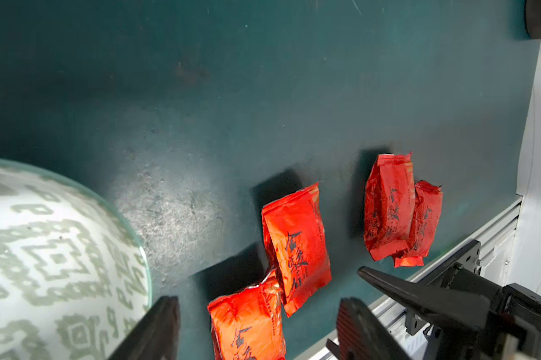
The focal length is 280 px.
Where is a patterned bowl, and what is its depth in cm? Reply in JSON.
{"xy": [8, 284], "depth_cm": 12.9}
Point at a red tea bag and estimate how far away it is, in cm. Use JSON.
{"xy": [246, 314], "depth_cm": 19.4}
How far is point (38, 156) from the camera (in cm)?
13.4
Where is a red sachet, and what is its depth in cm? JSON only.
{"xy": [291, 216], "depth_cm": 21.1}
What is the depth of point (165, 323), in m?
0.080
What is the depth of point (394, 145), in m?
0.293
